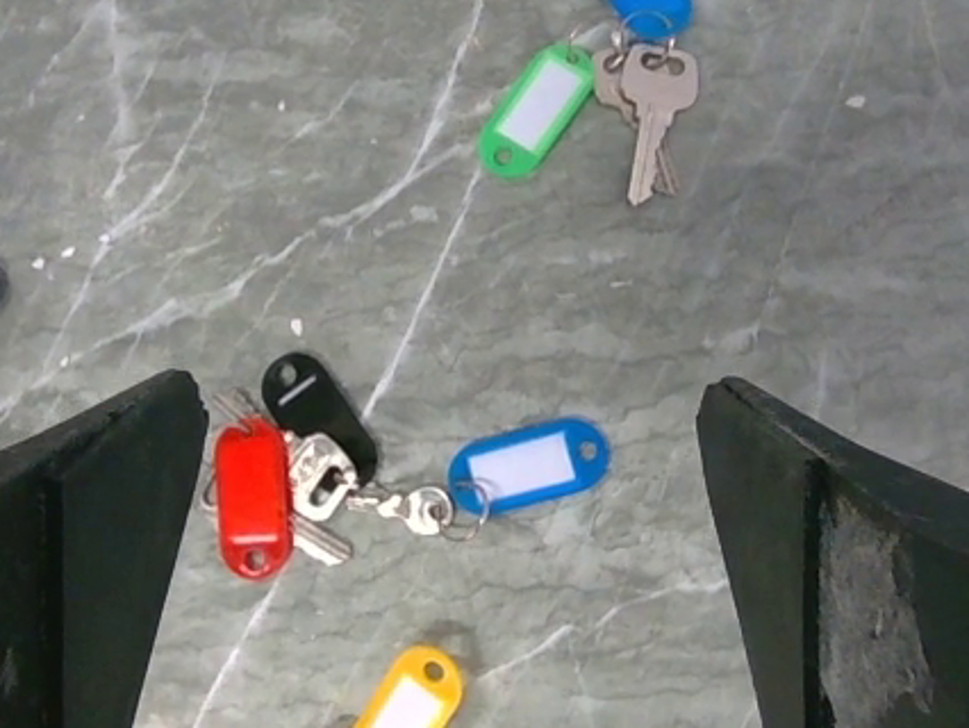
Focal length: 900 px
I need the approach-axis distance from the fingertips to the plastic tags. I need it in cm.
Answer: About 4.8 cm.
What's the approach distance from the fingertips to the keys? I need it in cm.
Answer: About 4.5 cm.
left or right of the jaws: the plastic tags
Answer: Right.
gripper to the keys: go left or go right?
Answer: Left.
